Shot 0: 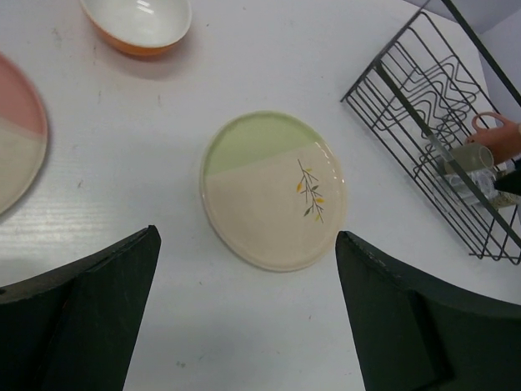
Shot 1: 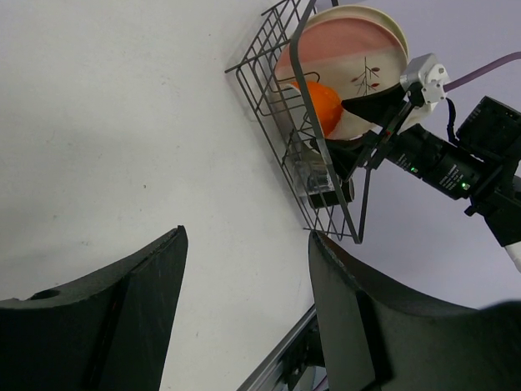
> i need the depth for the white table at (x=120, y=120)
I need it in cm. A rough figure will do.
29
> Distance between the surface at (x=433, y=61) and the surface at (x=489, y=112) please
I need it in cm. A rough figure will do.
9
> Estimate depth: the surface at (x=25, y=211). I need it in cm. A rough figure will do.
22
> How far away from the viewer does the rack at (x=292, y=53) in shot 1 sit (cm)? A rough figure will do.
36
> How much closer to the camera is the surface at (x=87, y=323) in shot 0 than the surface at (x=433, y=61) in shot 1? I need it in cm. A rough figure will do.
25
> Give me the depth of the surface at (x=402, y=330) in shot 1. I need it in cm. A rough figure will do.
5
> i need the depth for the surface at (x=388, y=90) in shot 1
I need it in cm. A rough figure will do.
44
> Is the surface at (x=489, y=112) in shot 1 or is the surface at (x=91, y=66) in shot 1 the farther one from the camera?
surface at (x=489, y=112) in shot 1
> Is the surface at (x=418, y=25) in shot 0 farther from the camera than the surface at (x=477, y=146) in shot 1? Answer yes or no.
Yes.
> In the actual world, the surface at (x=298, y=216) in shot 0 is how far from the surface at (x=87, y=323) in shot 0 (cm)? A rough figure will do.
36
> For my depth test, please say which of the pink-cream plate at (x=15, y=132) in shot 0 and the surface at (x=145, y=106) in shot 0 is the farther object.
surface at (x=145, y=106) in shot 0
